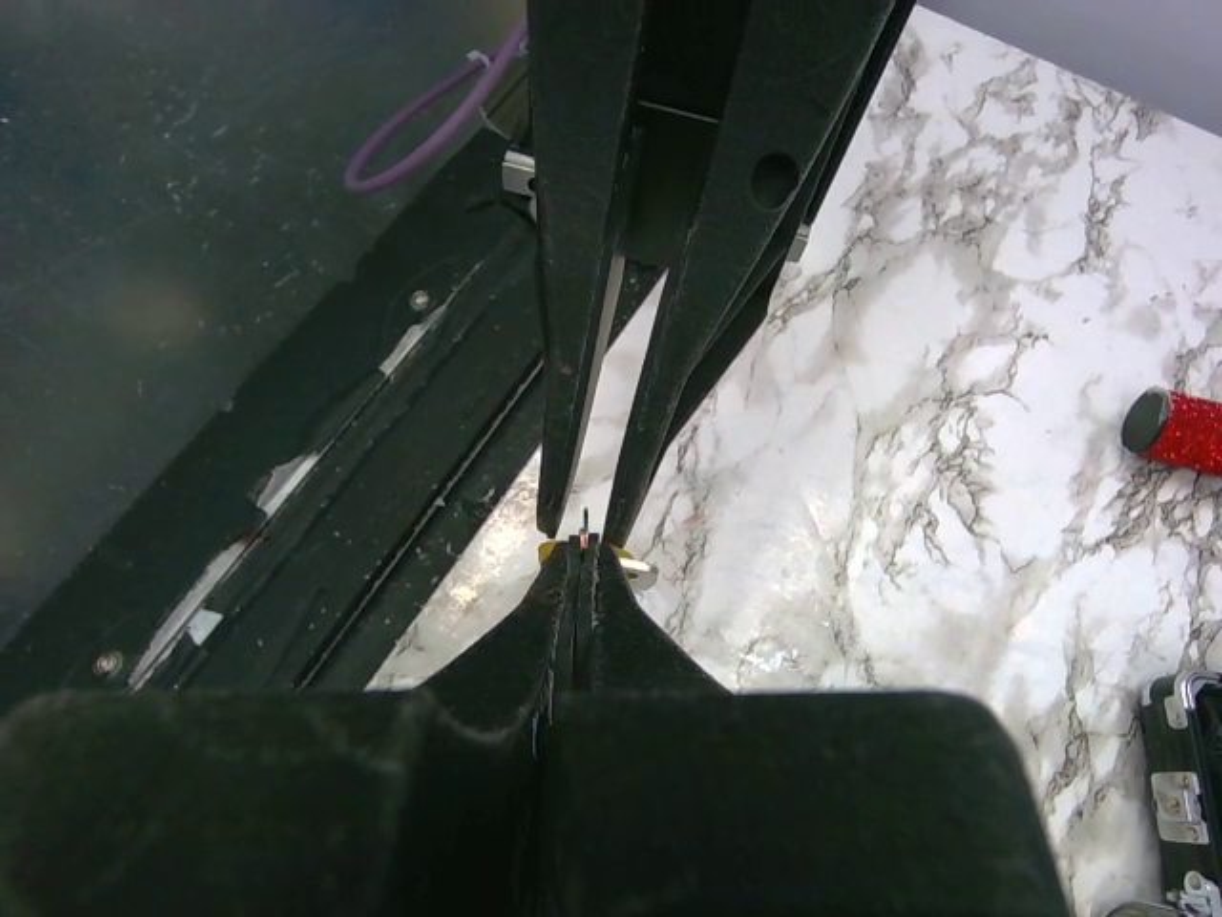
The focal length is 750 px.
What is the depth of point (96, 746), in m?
0.03
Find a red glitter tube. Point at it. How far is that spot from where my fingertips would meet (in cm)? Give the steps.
Where the fingertips would meet: pixel (585, 562), depth ≈ 14.9 cm
Red glitter tube: pixel (1173, 428), depth ≈ 39.7 cm
Forward = object depth - fingertip depth = 39.7 - 14.9 = 24.8 cm
Right of the fingertips ≈ 30.5 cm
Down from the fingertips ≈ -3.8 cm
Total distance = √(forward² + right² + down²) = √(24.8² + 30.5² + (-3.8)²) = 39.5 cm
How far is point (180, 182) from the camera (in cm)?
45.8
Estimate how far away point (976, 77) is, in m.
0.55
